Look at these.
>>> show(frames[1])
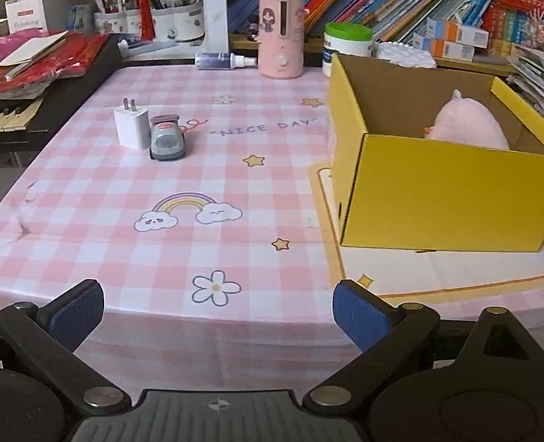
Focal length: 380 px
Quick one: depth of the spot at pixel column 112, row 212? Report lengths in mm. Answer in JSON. {"result_mm": 384}
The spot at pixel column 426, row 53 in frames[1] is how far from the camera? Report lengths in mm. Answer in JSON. {"result_mm": 710}
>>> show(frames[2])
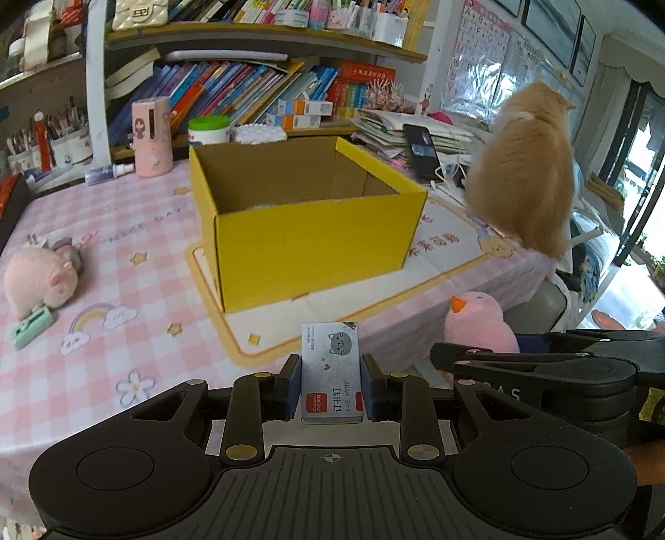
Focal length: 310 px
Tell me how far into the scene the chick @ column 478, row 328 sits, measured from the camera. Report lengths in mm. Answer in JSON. {"result_mm": 187}
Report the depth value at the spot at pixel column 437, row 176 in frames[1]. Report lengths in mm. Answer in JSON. {"result_mm": 307}
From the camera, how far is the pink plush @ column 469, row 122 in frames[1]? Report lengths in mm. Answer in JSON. {"result_mm": 356}
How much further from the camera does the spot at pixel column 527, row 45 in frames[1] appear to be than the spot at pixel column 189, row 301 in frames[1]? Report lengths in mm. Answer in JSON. {"result_mm": 446}
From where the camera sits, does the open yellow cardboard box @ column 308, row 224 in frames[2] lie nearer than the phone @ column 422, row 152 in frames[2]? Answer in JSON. {"result": true}
